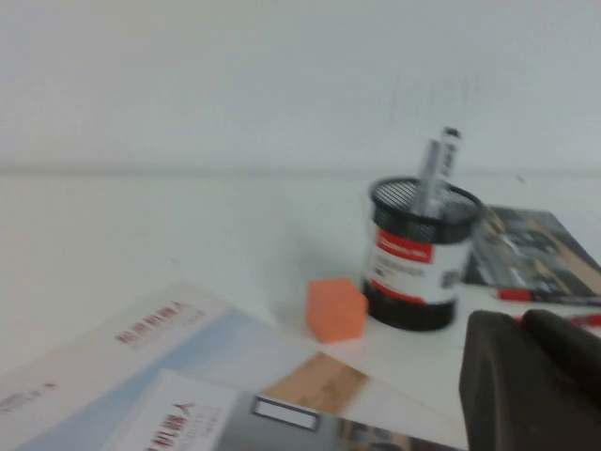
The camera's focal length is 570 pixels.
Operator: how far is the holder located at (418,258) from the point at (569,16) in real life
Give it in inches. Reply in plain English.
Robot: The actual distance between the point at (569,16) and the holder located at (418,258) is close to 18.4 in.
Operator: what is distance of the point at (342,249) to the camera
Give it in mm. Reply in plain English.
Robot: The point at (342,249) has a depth from the camera of 573 mm.
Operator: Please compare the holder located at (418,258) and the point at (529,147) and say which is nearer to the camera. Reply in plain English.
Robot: Of the holder located at (418,258) and the point at (529,147), the lower depth value goes to the holder located at (418,258).
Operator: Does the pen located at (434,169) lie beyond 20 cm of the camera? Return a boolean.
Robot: true
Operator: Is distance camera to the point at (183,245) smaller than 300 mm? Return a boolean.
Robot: false
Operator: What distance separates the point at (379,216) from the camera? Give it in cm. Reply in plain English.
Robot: The depth of the point at (379,216) is 42.3 cm.
